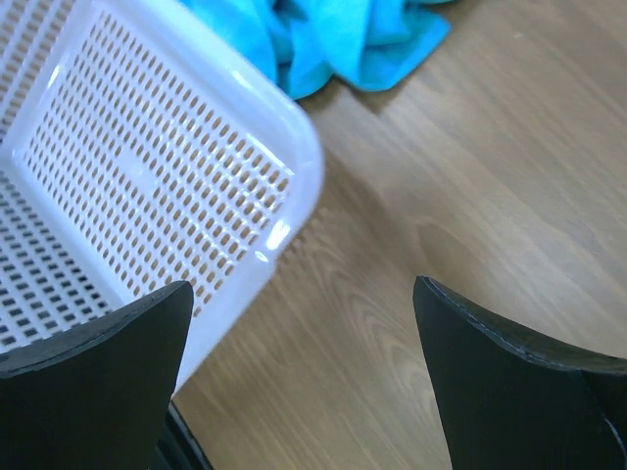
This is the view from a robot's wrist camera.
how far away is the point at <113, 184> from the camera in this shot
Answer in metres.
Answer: Maybe 0.347m.
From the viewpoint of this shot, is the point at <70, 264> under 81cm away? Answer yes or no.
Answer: Yes.
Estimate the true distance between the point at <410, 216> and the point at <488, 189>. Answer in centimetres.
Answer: Best guess: 5.1cm.
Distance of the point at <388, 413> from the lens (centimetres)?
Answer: 26.9cm from the camera.
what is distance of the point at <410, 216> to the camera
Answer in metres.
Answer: 0.259m, roughly.
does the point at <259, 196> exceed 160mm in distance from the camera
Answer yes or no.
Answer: Yes.
